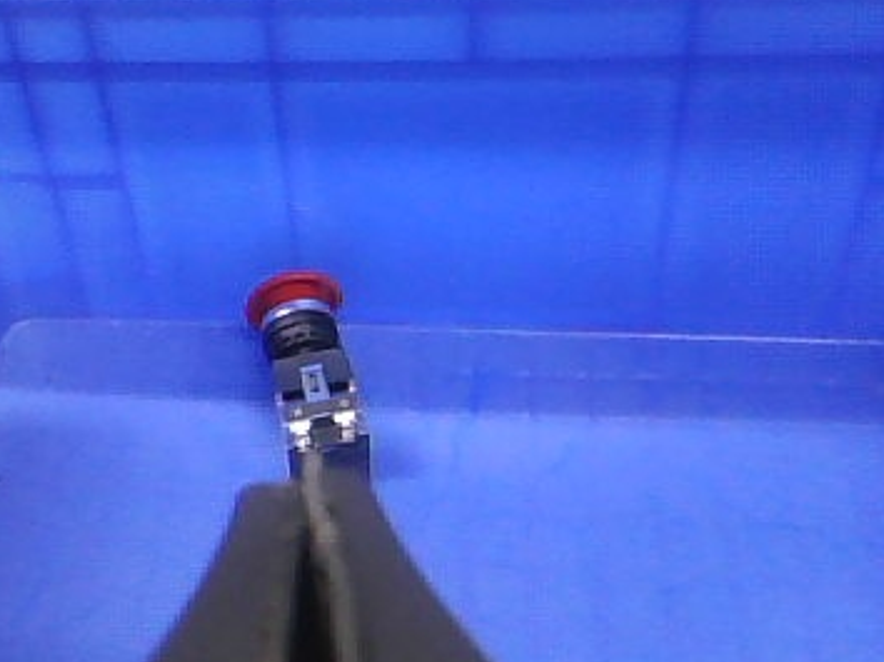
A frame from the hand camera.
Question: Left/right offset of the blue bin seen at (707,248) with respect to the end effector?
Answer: Should be 0.152 metres to the right.

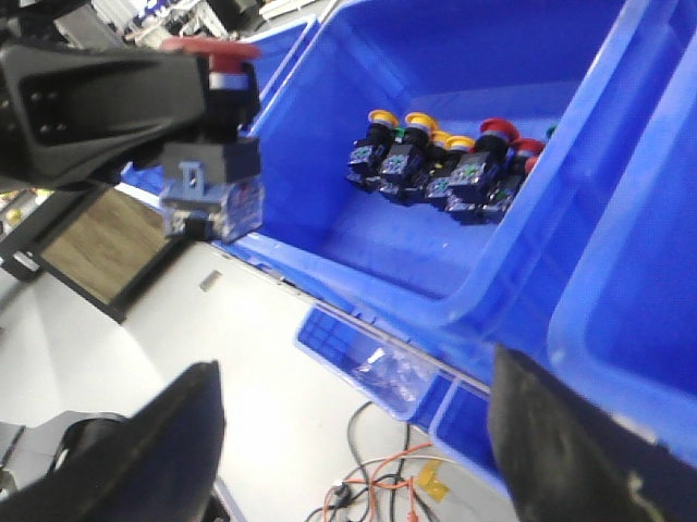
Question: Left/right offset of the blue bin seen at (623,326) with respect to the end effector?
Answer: Should be 0.120 metres to the right.

